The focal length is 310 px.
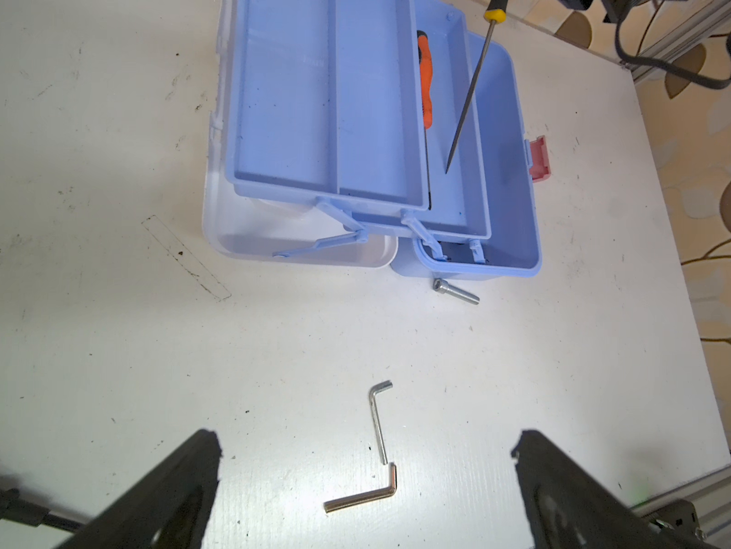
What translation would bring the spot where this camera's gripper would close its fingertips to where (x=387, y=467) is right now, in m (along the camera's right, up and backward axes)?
(0.021, -0.119, -0.194)

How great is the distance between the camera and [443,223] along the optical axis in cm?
27.6

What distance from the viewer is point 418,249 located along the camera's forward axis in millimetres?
266

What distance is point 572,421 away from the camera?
38.1cm

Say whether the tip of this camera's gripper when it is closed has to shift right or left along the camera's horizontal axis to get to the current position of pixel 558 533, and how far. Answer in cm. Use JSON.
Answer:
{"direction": "right", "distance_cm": 4.8}

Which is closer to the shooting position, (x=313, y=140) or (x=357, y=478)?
(x=313, y=140)

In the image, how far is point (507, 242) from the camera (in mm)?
348

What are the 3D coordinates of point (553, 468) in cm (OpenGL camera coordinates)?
(4.7, -4.5, -7.6)

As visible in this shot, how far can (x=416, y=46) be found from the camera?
229mm

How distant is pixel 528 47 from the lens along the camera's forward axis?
1.687ft

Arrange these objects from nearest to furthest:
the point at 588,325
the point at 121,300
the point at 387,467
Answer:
the point at 121,300
the point at 387,467
the point at 588,325

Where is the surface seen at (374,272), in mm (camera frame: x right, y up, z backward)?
(10, 2, -324)

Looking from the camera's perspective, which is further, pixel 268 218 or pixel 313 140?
pixel 268 218

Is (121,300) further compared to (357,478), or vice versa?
(357,478)

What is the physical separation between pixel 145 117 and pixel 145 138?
20 millimetres

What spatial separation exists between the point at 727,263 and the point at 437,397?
63.0cm

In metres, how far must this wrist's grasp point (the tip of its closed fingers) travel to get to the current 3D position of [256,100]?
0.196

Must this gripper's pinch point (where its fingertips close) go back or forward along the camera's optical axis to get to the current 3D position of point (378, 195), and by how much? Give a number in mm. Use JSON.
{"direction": "forward", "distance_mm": 120}

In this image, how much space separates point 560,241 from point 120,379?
529 millimetres

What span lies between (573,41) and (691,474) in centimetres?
71.9

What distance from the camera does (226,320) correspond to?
265 mm

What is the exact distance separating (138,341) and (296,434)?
0.145 meters

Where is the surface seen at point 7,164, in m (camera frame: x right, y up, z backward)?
(-0.272, 0.078, -0.235)

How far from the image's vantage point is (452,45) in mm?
323

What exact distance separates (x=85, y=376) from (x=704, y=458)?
2.574 ft

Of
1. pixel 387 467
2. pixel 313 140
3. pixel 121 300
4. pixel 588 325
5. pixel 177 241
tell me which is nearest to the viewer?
pixel 313 140

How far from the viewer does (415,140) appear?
0.217m
